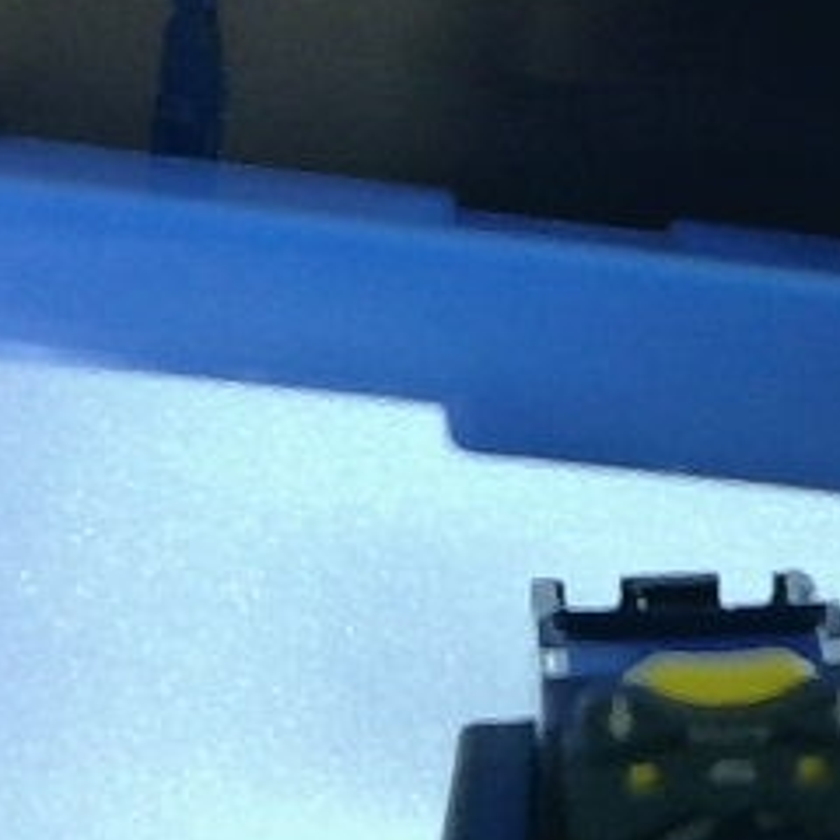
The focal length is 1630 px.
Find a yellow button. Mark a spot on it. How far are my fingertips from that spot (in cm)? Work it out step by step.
Where the fingertips would meet: pixel (707, 820), depth: about 16.0 cm
Yellow button: pixel (747, 673), depth: about 13.9 cm
Ahead = object depth - fingertip depth = 13.9 - 16.0 = -2.1 cm
Right of the fingertips: about 0.2 cm
Down from the fingertips: about -2.0 cm
Total distance = sqrt(ahead^2 + right^2 + down^2) = sqrt((-2.1)^2 + 0.2^2 + (-2.0)^2) = 2.9 cm
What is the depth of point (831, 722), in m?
0.13
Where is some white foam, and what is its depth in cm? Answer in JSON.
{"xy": [110, 663], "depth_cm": 22.4}
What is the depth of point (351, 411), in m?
0.22
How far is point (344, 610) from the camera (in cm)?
22.5
